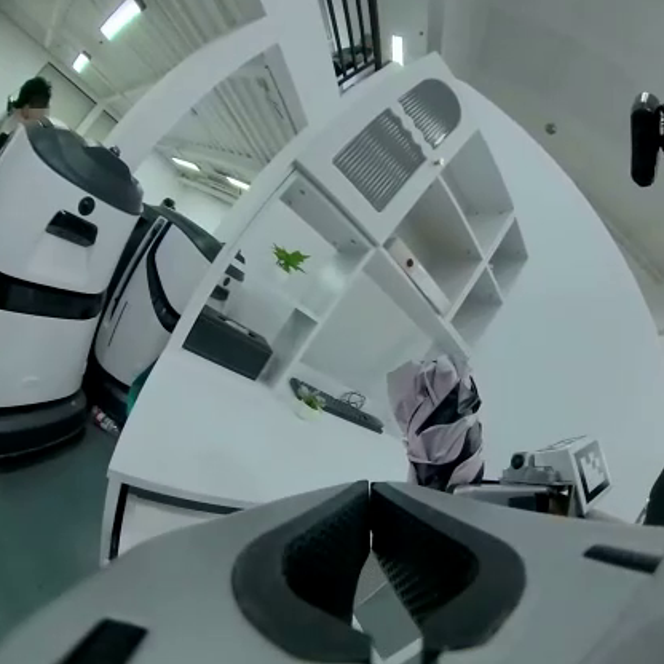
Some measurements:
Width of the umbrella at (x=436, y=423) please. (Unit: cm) 6.5 centimeters.
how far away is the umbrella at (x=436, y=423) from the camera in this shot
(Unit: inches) 7.2 inches.
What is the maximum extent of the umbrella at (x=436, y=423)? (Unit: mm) 107 millimeters.
